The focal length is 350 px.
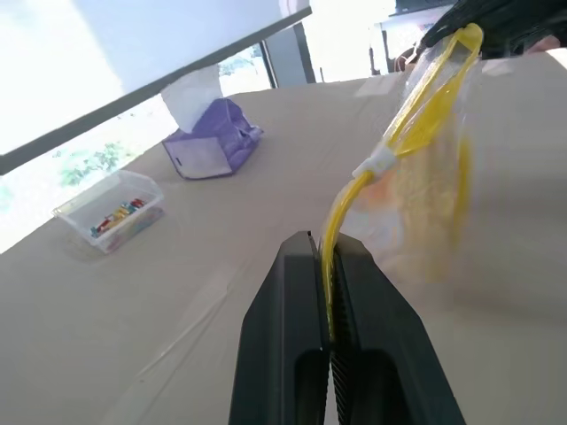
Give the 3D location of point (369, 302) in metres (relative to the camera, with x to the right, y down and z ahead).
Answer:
(0.016, 0.017, 0.066)

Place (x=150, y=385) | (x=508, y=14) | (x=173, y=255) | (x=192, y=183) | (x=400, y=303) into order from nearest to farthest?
1. (x=400, y=303)
2. (x=508, y=14)
3. (x=150, y=385)
4. (x=173, y=255)
5. (x=192, y=183)

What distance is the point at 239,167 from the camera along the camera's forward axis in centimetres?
49.1

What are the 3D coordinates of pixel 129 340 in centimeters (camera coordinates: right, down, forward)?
(-12.5, 10.3, 28.4)

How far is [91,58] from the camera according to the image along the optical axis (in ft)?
2.43

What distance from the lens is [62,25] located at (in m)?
0.69

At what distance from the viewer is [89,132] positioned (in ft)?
2.59

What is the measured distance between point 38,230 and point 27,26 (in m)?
0.42

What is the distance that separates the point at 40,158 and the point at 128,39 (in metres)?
0.33

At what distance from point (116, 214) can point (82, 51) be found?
49.1 cm

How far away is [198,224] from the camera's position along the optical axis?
403mm

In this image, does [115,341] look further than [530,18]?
Yes

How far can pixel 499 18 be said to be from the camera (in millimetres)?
167

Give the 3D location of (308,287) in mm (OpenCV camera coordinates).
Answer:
(5, 14, 69)

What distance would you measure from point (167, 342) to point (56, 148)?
64.3 cm

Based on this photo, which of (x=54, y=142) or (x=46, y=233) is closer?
(x=46, y=233)

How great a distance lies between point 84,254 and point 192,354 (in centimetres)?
25.0

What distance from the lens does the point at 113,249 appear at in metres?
0.41

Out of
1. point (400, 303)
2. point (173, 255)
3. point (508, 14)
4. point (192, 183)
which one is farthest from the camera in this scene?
point (192, 183)

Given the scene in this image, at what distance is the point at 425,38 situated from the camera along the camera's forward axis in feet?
0.51

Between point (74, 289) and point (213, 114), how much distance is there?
271mm

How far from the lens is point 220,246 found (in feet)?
1.17

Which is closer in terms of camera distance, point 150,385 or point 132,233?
point 150,385
